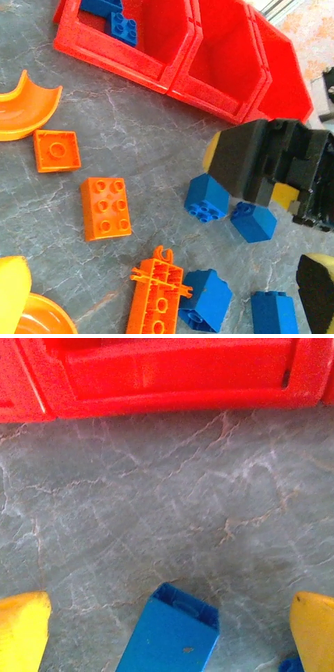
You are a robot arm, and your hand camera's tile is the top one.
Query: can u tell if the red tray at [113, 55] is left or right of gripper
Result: left
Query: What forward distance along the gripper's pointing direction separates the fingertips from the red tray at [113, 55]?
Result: 20.5 centimeters
